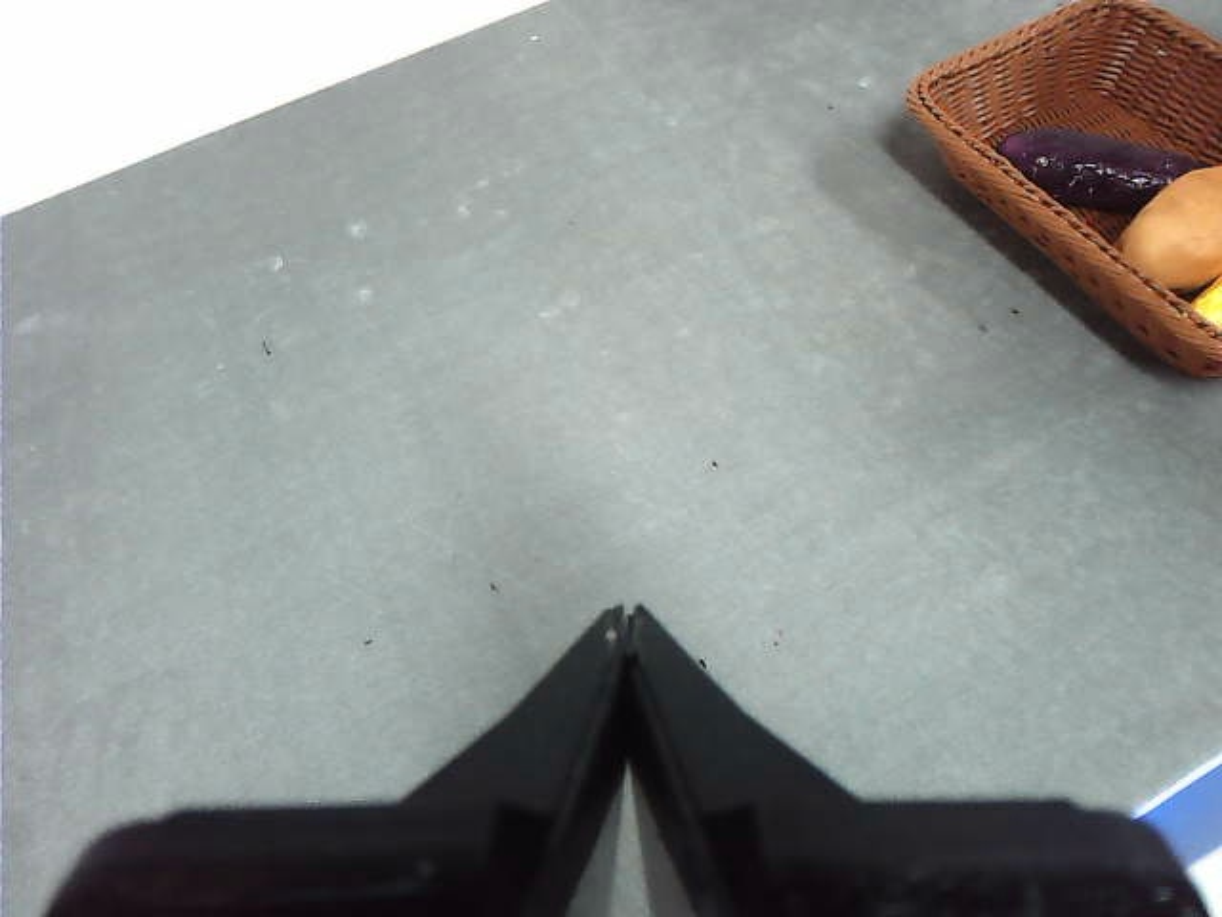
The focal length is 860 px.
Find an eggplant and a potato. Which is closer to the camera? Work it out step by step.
Eggplant: at (1098, 170), depth ≈ 53.8 cm
Potato: at (1184, 228), depth ≈ 47.3 cm
Comparison: 47.3 < 53.8
Answer: potato
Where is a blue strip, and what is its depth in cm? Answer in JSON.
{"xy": [1188, 812], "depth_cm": 37.8}
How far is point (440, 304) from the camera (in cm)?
60.5
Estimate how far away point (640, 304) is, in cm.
58.1
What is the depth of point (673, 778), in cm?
8.4
